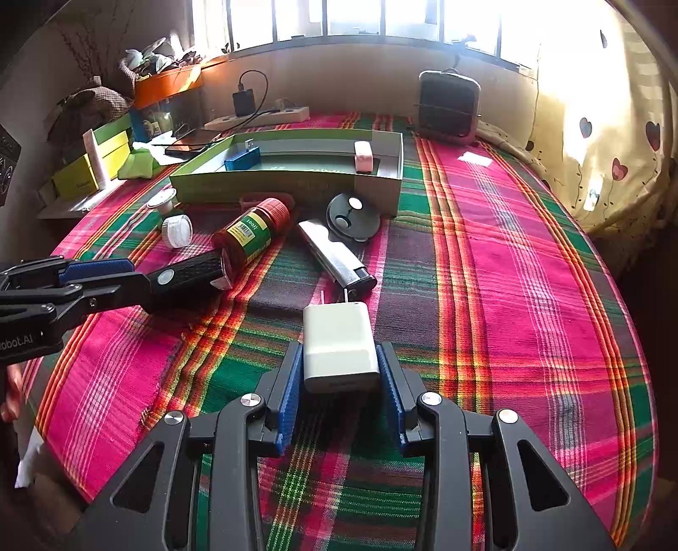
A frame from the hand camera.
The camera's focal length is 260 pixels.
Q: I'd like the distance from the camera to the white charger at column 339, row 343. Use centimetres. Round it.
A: Roughly 11 centimetres.
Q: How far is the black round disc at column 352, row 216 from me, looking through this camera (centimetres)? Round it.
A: Close to 19 centimetres.
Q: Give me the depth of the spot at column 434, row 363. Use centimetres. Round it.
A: Somewhere near 13 centimetres.
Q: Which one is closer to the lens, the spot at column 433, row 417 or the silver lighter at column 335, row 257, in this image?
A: That's the spot at column 433, row 417.
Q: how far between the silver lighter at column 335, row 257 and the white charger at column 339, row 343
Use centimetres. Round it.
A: The distance is about 7 centimetres.
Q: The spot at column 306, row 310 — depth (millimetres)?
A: Approximately 127 millimetres.
